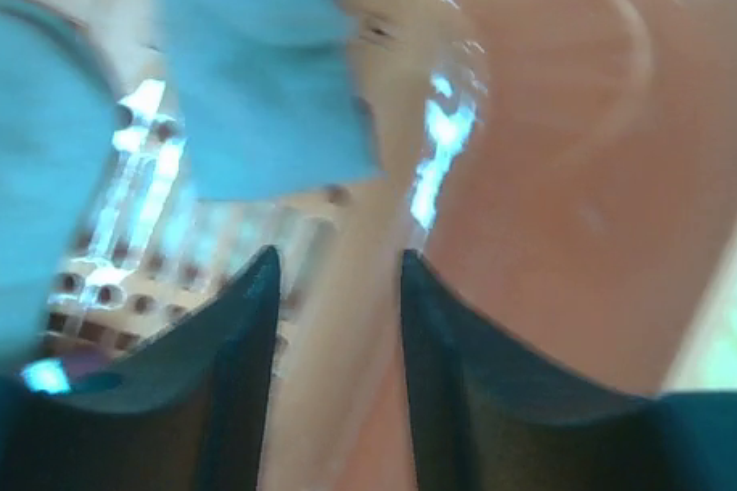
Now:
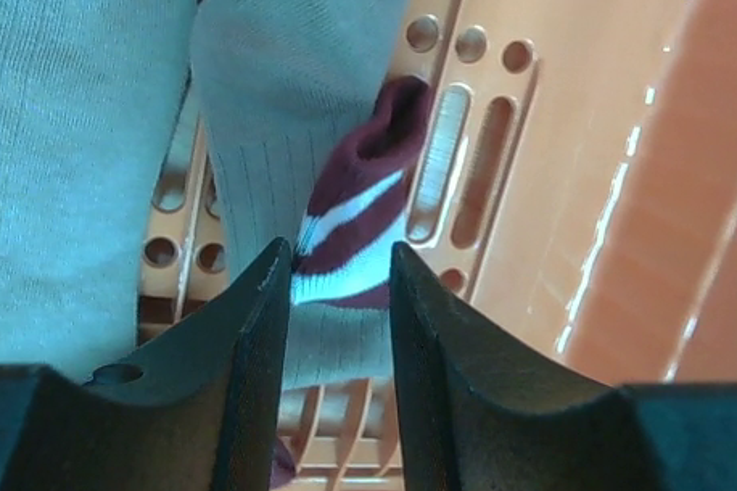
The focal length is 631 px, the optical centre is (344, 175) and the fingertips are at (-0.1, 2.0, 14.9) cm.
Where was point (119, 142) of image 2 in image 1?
[57, 205]
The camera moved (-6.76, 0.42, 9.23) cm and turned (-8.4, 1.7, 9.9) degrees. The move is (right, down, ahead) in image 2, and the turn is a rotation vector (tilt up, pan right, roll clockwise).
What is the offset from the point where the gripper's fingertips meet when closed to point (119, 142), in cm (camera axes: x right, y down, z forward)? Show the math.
Match in image 1: (57, 205)
Lens distortion: small
Corrected for the turn = (57, 205) rotated by (8.4, -1.7, -9.9) degrees = (36, 164)
Shift in x = 36 - 119 = -83 px
Pixels from centre = 36 - 344 = -308 px
Depth = (focal length * move right - pixels from centre * move ahead) / shift = (631 * (-6.76) - (-308) * 9.23) / (-83) = (-4265.56 - (-2842.84)) / (-83) = -1422.72 / (-83) = 17.1 cm
Right of the camera = (x - centre x) * depth / focal length = (119 - 344) * 17.1 / 631 = -6.1 cm
Down from the camera = (y - centre y) * depth / focal length = (142 - 175) * 17.1 / 631 = -0.9 cm
Offset = (right, down, depth) - fingertips = (-6.1, -0.9, 17.1) - (-0.1, 2.0, 14.9) = (-6.0, -2.9, 2.2) cm
Would the fingertips close on that exact spot? no
